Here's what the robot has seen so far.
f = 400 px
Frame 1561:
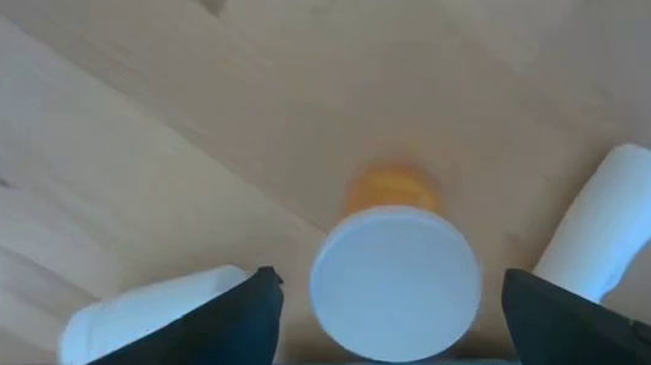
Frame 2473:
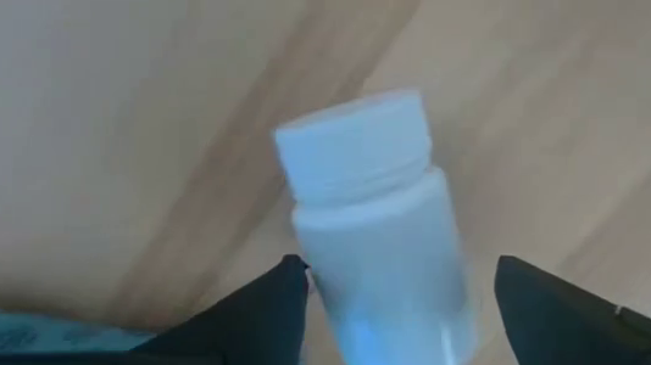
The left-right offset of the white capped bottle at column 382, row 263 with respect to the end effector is 0.6 cm left.
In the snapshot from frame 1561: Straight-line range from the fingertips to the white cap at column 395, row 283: 1.0 cm.
